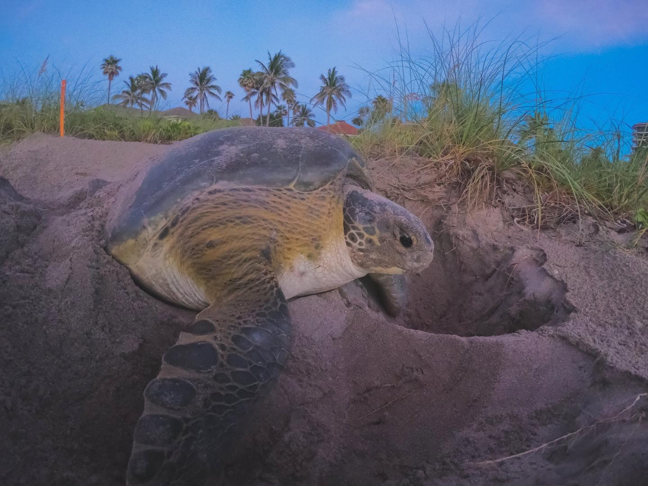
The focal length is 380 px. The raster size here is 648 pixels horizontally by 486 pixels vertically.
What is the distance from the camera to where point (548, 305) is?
1.64m

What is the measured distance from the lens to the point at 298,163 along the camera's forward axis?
1427 mm

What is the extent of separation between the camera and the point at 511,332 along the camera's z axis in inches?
66.6

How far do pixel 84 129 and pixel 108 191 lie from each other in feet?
10.1

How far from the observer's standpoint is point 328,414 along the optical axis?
3.74 feet

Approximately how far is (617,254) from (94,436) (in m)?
2.15

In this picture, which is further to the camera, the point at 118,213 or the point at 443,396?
the point at 118,213

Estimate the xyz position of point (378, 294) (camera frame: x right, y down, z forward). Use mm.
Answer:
(299, 284, 2055)

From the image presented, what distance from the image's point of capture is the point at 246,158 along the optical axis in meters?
1.39

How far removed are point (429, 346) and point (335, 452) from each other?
0.48 m

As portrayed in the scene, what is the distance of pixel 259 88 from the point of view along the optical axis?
20.6 meters

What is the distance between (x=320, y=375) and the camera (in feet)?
4.01

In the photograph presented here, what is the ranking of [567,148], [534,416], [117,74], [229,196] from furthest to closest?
[117,74]
[567,148]
[229,196]
[534,416]

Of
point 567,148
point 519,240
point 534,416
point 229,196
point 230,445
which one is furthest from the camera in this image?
point 567,148

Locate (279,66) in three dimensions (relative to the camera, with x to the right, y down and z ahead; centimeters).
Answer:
(-257, -1024, 2180)

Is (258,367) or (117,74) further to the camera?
(117,74)

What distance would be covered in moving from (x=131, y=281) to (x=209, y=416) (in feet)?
2.12

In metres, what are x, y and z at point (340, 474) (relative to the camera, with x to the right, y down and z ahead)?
(0.05, 0.62, 1.01)

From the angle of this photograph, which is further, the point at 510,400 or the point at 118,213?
the point at 118,213

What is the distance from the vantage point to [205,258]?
4.04 feet

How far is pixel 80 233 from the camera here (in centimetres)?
138

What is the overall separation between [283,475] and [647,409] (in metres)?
0.95

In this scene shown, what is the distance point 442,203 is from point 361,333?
51.0 inches
